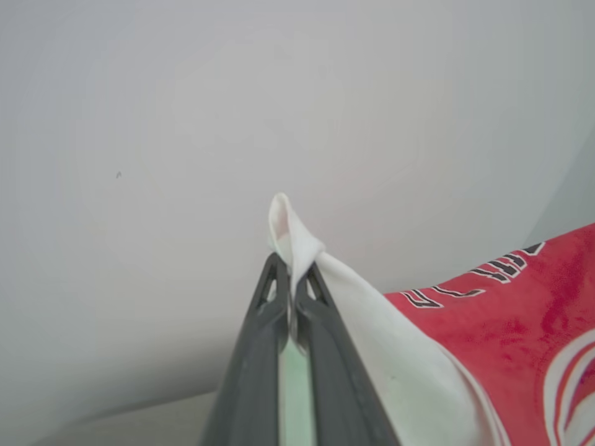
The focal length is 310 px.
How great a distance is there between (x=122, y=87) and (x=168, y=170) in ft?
0.335

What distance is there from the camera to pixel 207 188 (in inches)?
15.39

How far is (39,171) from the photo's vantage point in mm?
317

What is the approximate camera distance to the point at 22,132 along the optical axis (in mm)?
290

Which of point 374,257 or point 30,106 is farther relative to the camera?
point 374,257

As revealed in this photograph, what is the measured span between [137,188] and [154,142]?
65mm

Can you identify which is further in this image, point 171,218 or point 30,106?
point 171,218

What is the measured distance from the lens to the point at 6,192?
31.8cm

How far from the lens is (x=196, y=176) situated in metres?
0.377

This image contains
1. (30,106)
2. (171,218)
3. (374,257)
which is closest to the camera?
(30,106)

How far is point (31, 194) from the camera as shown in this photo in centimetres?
32.9

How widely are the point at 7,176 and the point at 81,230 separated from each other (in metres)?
0.093

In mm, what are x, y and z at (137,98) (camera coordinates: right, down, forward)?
(-165, -129, 303)

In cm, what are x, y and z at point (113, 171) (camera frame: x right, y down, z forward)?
(-21.2, -6.0, 34.2)

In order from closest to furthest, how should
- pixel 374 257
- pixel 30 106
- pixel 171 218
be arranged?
1. pixel 30 106
2. pixel 171 218
3. pixel 374 257

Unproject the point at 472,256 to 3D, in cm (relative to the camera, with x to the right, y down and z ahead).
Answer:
(40.2, 7.8, 69.8)

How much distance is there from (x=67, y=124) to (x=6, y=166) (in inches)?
3.31

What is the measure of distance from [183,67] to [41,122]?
0.153 metres

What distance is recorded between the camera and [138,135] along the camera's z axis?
32.6cm

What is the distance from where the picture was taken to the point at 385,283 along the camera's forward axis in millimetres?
654

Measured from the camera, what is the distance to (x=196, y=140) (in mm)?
349
